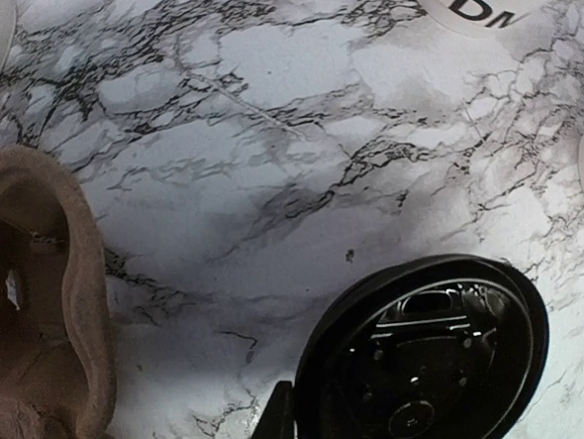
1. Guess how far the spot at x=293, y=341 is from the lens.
Approx. 129 mm
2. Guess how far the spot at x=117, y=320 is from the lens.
Approx. 125 mm
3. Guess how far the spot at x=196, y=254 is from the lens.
Approx. 128 mm
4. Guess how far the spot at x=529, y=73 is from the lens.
Approx. 140 mm
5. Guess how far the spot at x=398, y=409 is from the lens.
Approx. 95 mm
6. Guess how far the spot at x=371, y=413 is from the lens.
Approx. 96 mm
